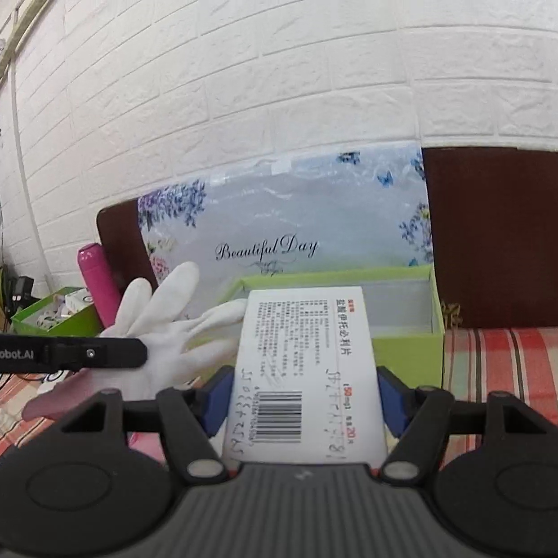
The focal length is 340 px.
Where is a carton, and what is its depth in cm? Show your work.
Position in the image: (306, 373)
Opposite edges: (235, 372), (377, 377)
Size in the image = √((377 − 235)² + (377 − 372)²) = 142 px
Real size ≈ 5.8 cm
Distance from the camera = focal length × real size / size in the image = 340 × 5.8 / 142 = 13.9 cm
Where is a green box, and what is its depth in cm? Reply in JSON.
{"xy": [405, 349], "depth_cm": 28.9}
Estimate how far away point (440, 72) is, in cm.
32.5
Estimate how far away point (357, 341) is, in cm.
14.4
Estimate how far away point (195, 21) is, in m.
0.383
